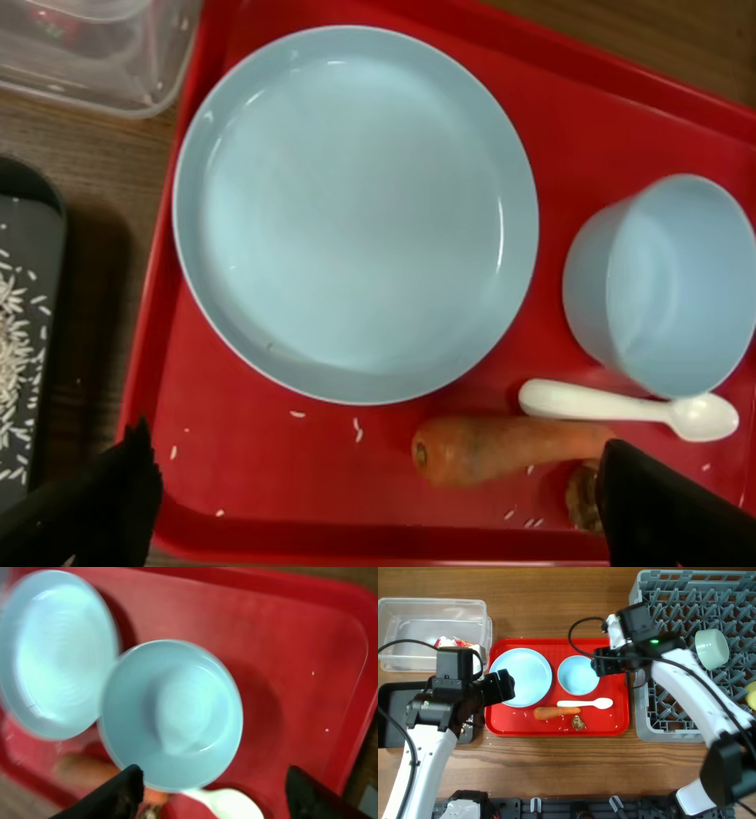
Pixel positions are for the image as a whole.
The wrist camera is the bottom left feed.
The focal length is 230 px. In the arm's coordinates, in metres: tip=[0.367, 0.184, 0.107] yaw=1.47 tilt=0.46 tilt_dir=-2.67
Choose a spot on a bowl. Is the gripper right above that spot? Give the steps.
Bowl: pixel (169, 713)
Going straight down, the gripper lands at: (243, 729)
Gap right in the image ≈ -0.075 m
Gap up in the image ≈ 0.008 m
Image right, in the arm's axes = (cos(yaw), sin(yaw)) = (cos(1.47), sin(1.47)) = (0.101, 0.995)
Image up, in the arm's axes = (-sin(yaw), cos(yaw)) = (-0.995, 0.101)
Move = gap right × image right + gap up × image up = -0.075 × (0.101, 0.995) + 0.008 × (-0.995, 0.101) = (-0.016, -0.074) m
New position = tip + move = (0.367, 0.184) + (-0.016, -0.074) = (0.351, 0.110) m
Distance to move = √((-0.016)² + (-0.074)²) = 0.076 m
Lined up (within 0.02 m)? 0.076 ≥ 0.02, so no
